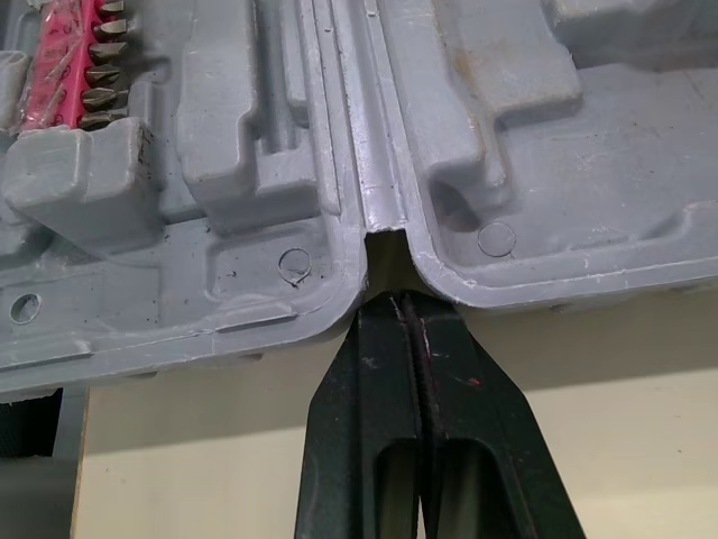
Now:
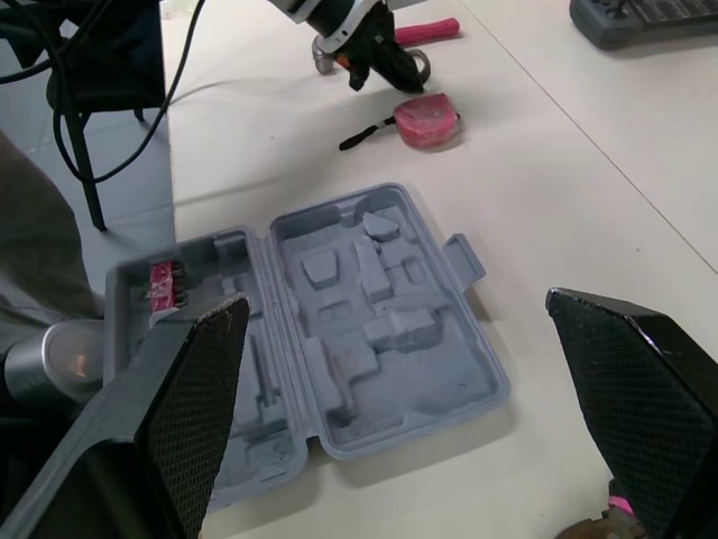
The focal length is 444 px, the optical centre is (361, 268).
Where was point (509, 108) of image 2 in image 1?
out of view
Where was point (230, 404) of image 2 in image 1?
on the gripper
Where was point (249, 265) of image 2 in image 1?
out of view
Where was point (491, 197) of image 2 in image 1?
out of view
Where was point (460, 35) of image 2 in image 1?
out of view
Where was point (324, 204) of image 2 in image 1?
out of view
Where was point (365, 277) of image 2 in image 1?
out of view
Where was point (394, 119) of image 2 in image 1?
out of view
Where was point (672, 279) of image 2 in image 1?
out of view
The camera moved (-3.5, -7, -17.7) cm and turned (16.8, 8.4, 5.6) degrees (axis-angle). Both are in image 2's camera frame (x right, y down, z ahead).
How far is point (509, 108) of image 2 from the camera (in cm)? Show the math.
Match in image 1: out of view, so can't triangulate
Depth by eye ≈ 44.2 cm
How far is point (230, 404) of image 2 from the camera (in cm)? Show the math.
Match in image 1: it moves with the camera, so can't triangulate
Depth by eye ≈ 8.6 cm
